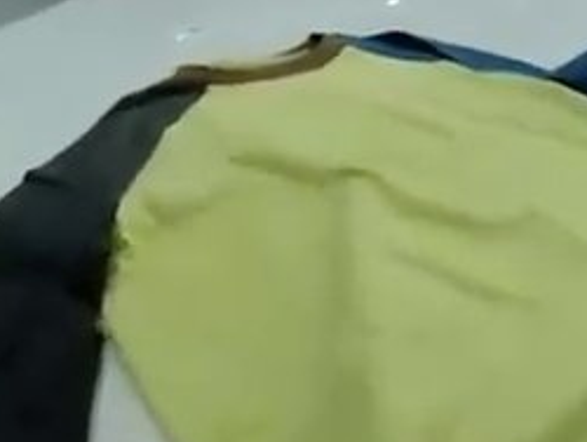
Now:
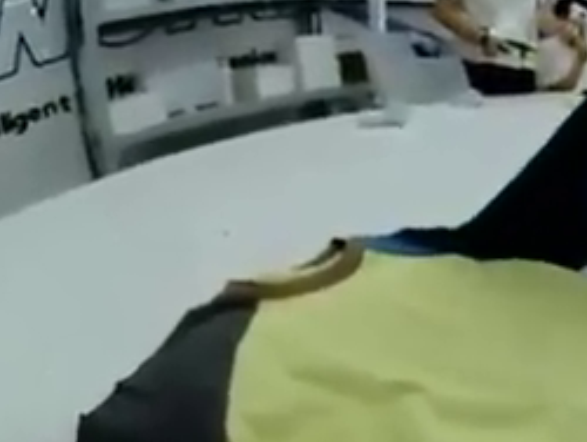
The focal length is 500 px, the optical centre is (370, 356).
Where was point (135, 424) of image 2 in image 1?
[27, 214]
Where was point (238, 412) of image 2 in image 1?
[140, 194]
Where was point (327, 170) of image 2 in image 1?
out of view
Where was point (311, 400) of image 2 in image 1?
[232, 184]
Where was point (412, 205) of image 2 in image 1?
[410, 17]
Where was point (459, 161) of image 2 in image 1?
out of view
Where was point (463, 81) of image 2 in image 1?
out of view
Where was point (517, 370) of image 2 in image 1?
[500, 180]
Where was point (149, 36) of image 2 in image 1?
out of view
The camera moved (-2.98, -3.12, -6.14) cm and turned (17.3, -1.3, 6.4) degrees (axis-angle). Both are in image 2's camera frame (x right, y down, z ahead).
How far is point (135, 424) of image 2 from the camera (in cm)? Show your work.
Match in image 1: (27, 214)
Lens distortion: too large to triangulate
Depth by eye ≈ 28.1 cm
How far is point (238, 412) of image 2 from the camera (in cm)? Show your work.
Match in image 1: (140, 194)
Lens distortion: too large to triangulate
Depth by eye ≈ 28.7 cm
